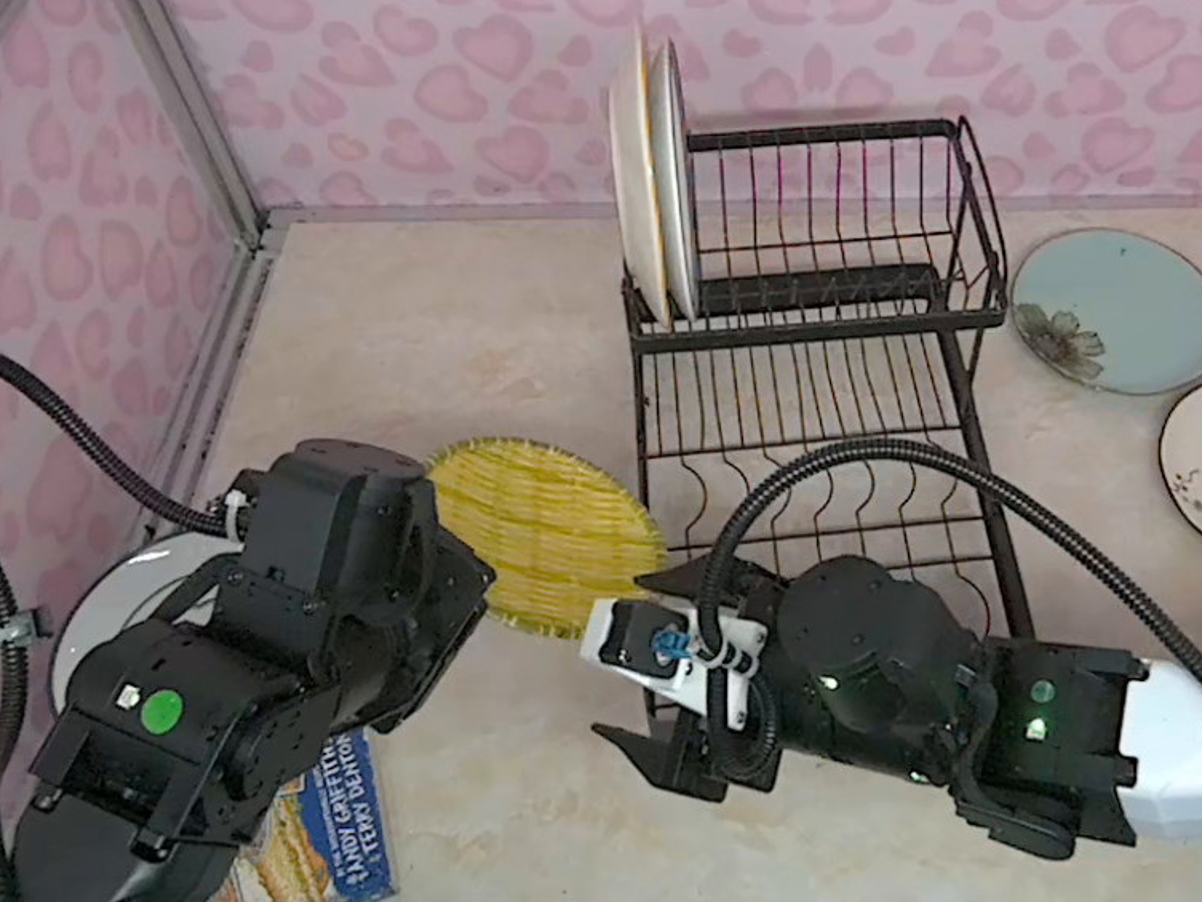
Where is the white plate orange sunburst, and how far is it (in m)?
(678, 232), 0.917 m
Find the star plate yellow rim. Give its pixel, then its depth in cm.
(632, 114), 72.5 cm
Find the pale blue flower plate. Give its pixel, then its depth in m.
(1124, 312), 1.132 m
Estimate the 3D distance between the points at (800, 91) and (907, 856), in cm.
67.9
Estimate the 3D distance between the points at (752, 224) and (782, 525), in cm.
24.8
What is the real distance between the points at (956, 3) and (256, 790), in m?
0.867
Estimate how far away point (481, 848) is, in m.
0.840
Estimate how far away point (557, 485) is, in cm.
83.0
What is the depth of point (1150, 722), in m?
0.512
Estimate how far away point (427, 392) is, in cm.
109.3
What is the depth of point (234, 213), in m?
1.229
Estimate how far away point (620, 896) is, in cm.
82.2
